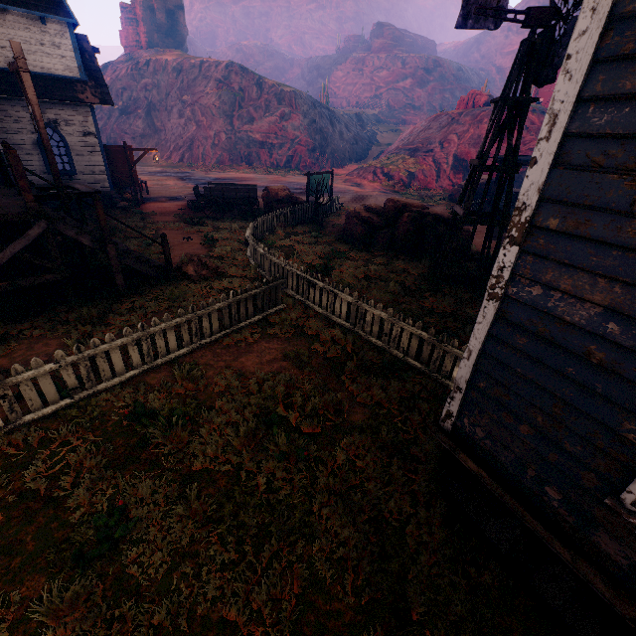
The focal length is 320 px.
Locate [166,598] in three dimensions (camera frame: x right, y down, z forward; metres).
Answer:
(-1.52, 2.82, 3.20)

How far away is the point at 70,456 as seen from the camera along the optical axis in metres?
4.41

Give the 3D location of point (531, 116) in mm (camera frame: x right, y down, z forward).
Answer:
(21251, -20062, 31703)

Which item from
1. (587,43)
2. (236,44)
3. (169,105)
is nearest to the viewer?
(587,43)

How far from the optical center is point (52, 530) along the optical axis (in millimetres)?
3684

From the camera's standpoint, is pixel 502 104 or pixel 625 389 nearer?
pixel 625 389

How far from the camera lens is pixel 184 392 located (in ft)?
18.7

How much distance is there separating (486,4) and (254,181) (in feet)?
86.8

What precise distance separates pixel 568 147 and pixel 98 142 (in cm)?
2053

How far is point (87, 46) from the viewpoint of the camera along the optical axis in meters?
15.6

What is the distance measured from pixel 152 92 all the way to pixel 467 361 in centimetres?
6232

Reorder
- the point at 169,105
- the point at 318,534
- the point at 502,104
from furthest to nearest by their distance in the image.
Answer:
the point at 169,105
the point at 502,104
the point at 318,534

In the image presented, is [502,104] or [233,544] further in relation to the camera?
[502,104]

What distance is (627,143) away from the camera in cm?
207

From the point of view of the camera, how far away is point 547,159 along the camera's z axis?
96.3 inches

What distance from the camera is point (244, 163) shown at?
4091 centimetres

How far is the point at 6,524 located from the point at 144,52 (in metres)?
74.4

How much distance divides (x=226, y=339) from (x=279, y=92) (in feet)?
158

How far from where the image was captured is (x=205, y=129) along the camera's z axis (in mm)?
42250

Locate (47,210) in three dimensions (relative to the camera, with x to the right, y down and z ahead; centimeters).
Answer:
(-662, -264, 777)

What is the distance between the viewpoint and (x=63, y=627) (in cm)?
295

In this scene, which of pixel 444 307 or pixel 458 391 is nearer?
pixel 458 391

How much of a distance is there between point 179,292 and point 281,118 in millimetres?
42458
